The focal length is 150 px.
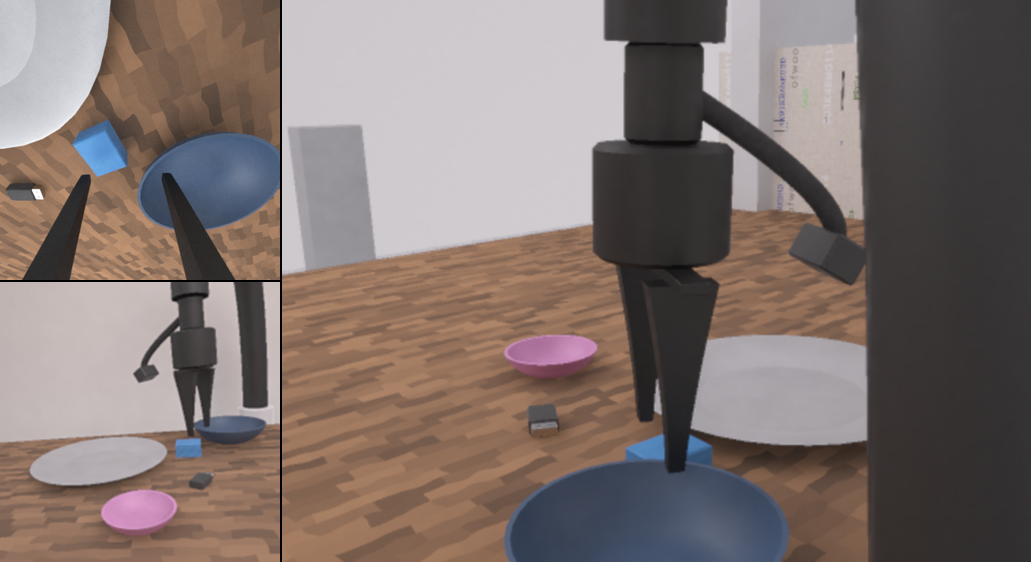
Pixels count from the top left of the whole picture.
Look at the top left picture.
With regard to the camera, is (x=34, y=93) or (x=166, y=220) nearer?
(x=34, y=93)

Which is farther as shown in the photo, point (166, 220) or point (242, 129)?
point (166, 220)

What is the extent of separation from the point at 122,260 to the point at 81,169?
0.257 metres

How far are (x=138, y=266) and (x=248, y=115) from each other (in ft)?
1.188

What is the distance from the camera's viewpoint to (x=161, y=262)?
325 millimetres

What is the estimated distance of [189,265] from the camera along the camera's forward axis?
0.081 meters

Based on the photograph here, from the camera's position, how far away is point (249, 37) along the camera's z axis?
121 millimetres

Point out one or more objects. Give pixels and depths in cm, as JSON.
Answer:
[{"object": "plug", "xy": [25, 191], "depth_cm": 17.3}, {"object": "bowl", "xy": [214, 178], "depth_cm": 19.3}, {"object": "block", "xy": [101, 149], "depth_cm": 13.4}]

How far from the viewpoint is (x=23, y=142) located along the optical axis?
0.431 feet

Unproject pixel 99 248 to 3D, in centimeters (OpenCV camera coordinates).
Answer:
(-7.8, 20.4, 27.9)

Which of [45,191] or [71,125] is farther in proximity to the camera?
[45,191]

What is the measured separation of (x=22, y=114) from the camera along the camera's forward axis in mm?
124

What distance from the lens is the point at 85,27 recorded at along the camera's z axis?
0.096m

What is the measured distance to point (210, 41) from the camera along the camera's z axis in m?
0.119

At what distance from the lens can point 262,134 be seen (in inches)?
6.64

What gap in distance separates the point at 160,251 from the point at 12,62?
1.181ft

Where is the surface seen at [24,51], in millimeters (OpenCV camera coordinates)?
(-87, -66, 107)

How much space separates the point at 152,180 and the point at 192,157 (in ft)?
0.168
